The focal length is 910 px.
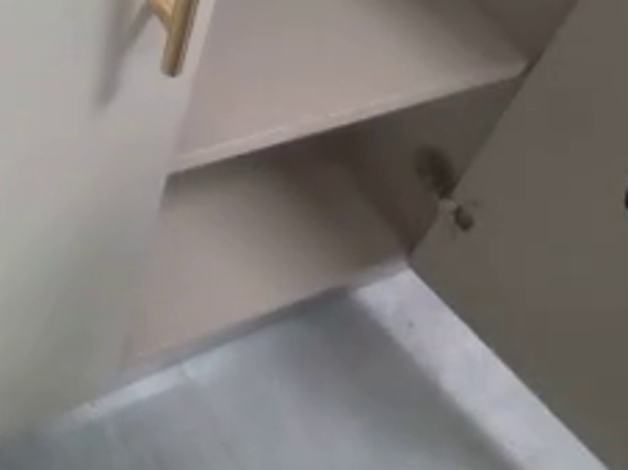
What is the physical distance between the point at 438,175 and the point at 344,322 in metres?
0.223

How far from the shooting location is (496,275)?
93.6 centimetres

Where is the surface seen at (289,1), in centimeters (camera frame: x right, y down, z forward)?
(-2.3, -20.4, 78.0)

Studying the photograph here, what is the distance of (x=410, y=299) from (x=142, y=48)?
708mm

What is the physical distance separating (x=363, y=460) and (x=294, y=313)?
183 mm

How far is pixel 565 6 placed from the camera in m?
0.777

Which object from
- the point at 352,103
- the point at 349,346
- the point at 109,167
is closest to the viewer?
the point at 109,167

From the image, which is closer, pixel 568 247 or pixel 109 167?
pixel 109 167

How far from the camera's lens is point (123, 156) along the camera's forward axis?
0.537 m

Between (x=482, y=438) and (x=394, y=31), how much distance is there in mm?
501

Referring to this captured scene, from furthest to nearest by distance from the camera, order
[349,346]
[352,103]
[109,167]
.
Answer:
[349,346] → [352,103] → [109,167]

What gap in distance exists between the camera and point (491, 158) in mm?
886

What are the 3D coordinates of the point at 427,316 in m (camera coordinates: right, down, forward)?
(0.136, 0.099, 1.122)

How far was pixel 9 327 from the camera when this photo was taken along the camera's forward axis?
62.3 cm

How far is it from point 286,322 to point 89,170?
0.543 metres

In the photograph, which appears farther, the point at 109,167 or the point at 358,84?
the point at 358,84

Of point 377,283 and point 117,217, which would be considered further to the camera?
point 377,283

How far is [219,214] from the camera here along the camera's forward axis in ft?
3.164

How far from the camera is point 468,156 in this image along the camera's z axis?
91.4cm

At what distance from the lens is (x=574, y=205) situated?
838 mm

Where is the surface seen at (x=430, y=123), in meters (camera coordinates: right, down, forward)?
(0.118, -0.117, 0.942)

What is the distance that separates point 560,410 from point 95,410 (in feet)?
1.551

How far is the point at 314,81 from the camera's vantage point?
726 mm
